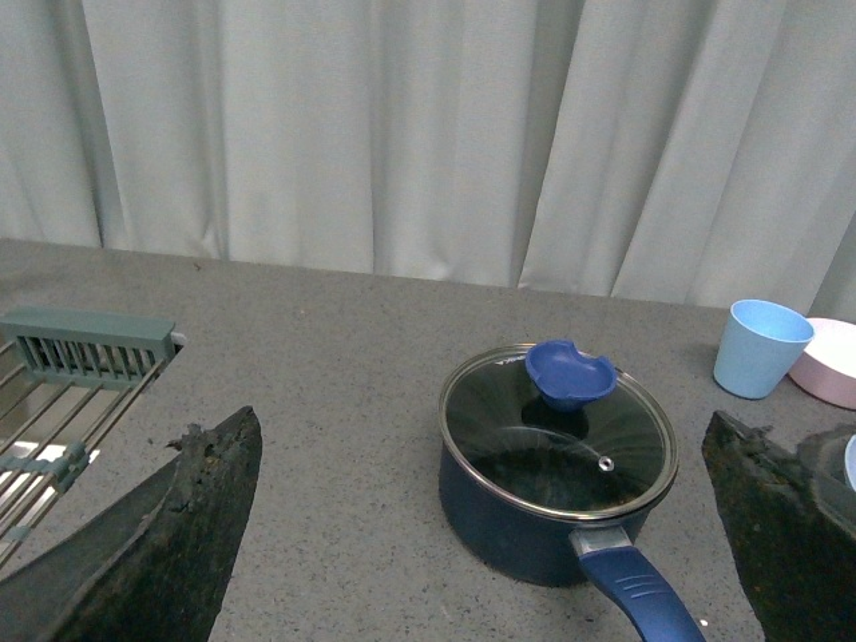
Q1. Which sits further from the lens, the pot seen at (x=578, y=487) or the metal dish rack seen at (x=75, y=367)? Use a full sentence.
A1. Out of the metal dish rack seen at (x=75, y=367) and the pot seen at (x=578, y=487), the one further from the camera is the metal dish rack.

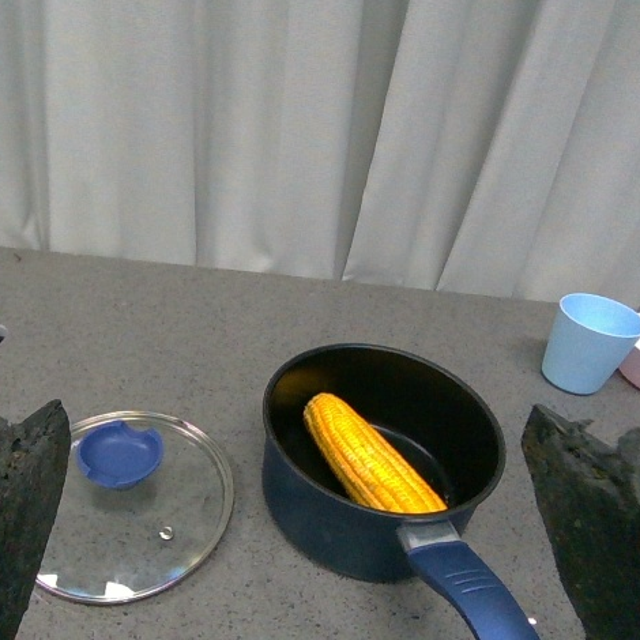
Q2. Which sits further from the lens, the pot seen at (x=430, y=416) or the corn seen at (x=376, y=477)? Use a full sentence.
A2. Out of the corn seen at (x=376, y=477) and the pot seen at (x=430, y=416), the one further from the camera is the pot.

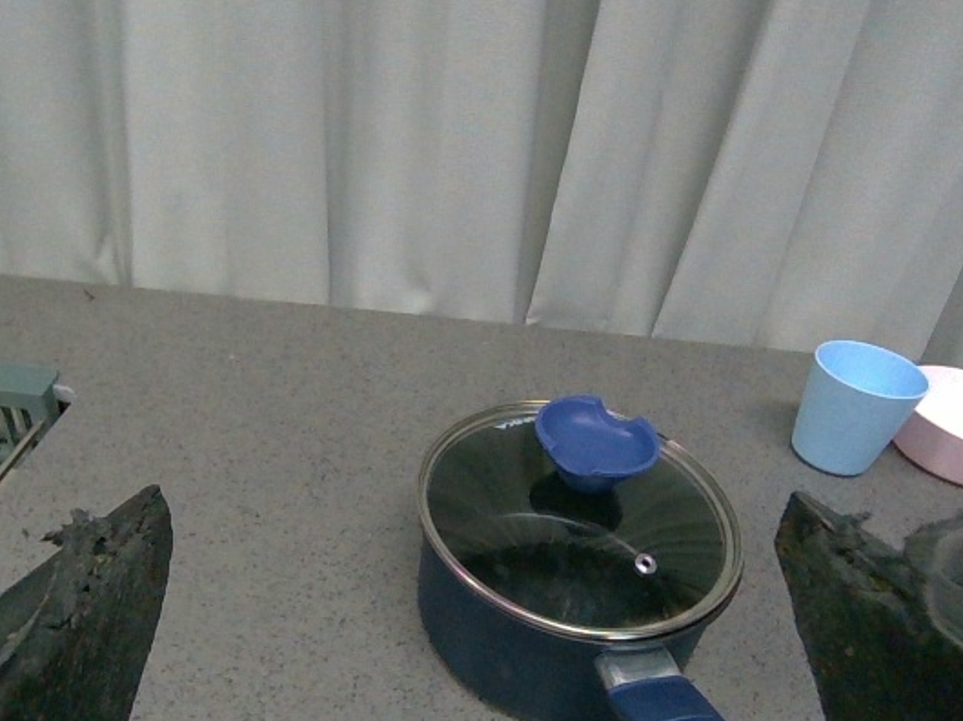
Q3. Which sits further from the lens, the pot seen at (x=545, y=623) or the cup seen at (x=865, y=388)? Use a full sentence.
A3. Out of the cup seen at (x=865, y=388) and the pot seen at (x=545, y=623), the one further from the camera is the cup.

